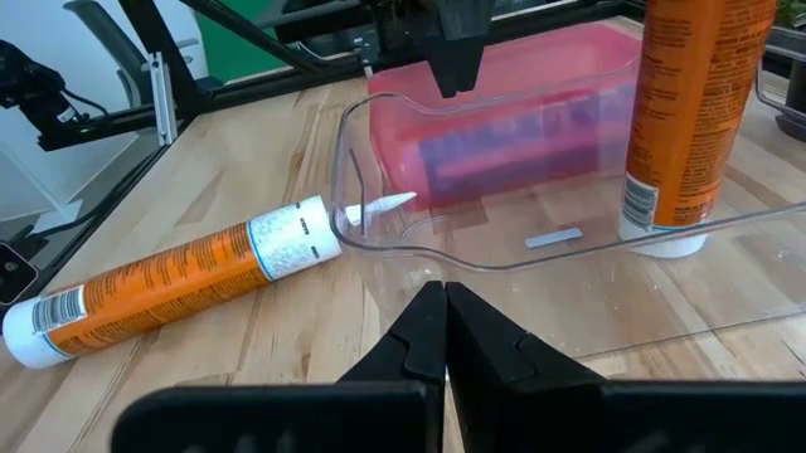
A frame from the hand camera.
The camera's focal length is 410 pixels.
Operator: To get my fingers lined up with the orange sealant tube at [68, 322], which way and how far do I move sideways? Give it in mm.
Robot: 225 mm to the left
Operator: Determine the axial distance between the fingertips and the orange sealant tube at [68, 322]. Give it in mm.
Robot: 121 mm
